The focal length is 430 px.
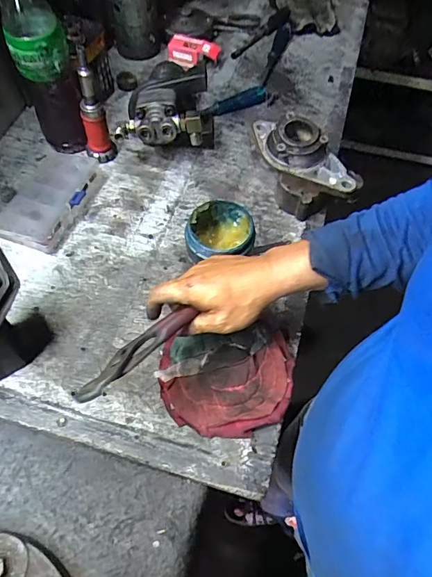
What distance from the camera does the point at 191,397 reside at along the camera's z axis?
1.759 ft

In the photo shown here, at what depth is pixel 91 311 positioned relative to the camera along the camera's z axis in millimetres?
604

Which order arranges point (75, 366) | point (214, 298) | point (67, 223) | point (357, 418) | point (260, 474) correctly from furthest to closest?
point (67, 223) → point (75, 366) → point (260, 474) → point (214, 298) → point (357, 418)

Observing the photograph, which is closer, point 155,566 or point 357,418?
point 357,418

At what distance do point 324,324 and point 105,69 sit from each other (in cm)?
80.4

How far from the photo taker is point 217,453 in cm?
51.6

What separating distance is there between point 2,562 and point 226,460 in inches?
9.94

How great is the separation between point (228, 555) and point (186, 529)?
85.5 cm

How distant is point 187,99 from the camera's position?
713mm

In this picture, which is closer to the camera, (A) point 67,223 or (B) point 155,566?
(B) point 155,566

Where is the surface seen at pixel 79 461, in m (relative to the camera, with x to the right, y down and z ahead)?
(-0.168, 0.214, 0.534)

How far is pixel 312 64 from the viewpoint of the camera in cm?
90.3

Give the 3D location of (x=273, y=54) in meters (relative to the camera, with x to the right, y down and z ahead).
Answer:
(0.121, -0.489, 0.905)

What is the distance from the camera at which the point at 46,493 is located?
51.4 cm

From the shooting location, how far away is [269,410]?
1.749ft

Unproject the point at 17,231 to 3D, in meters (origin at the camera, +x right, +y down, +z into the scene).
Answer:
(-0.292, -0.083, 0.637)

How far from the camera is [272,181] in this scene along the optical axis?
2.415 feet

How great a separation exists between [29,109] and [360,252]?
26.93 inches

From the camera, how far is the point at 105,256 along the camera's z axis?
65.1cm

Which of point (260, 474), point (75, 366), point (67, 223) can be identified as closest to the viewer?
point (260, 474)

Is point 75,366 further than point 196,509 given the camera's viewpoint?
Yes

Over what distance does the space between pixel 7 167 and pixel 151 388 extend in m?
0.47

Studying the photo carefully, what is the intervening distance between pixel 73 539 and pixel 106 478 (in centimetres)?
7.1
